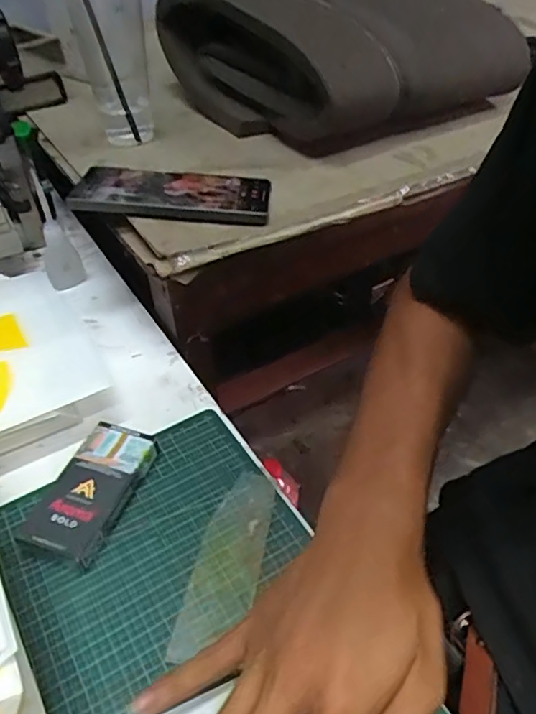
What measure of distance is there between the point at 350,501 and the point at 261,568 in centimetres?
8.1

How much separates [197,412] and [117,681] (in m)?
0.190

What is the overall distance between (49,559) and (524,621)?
11.91 inches

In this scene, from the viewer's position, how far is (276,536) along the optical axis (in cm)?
36.0

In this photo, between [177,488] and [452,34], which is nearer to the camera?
[177,488]

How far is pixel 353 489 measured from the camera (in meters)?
0.308

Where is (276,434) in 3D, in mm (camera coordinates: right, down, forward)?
(18, 169, 1244)

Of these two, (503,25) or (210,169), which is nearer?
(210,169)

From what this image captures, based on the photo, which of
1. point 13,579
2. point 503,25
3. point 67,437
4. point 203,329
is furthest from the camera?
point 503,25

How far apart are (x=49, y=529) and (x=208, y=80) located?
26.94 inches

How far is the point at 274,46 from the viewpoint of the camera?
0.851 m

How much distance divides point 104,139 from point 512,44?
1.546 ft

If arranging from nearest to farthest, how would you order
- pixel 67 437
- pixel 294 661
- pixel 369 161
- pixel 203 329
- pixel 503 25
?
pixel 294 661 < pixel 67 437 < pixel 203 329 < pixel 369 161 < pixel 503 25

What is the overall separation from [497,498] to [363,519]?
0.182 metres

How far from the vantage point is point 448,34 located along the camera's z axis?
0.601m

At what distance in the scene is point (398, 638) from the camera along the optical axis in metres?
0.260

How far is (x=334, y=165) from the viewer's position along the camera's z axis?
0.568 meters

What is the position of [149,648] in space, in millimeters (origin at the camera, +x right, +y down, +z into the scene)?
(-65, 159, 314)

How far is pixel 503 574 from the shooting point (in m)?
0.391

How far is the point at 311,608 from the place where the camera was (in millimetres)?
274

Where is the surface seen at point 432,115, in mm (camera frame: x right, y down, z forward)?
(177, -260, 619)

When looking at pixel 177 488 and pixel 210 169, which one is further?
pixel 210 169

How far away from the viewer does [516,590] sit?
38.1 cm
